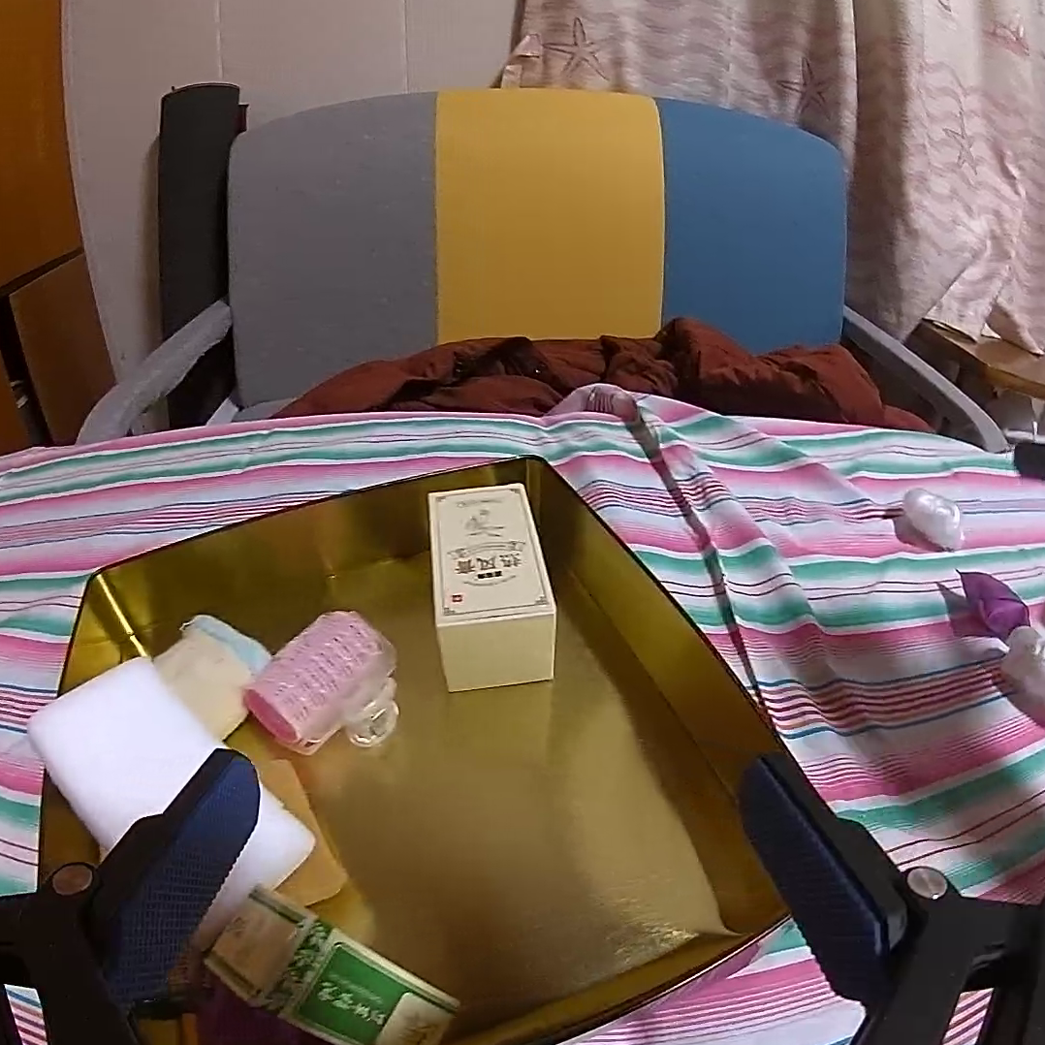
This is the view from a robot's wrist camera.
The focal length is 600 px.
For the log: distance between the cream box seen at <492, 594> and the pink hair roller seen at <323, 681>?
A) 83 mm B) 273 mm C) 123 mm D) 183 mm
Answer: A
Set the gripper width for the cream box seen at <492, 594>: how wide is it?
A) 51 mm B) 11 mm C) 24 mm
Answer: A
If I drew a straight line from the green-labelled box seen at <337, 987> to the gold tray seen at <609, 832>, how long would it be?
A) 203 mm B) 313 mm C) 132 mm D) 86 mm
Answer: C
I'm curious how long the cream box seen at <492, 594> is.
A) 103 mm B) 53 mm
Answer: A
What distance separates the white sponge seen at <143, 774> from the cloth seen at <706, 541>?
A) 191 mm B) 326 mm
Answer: B
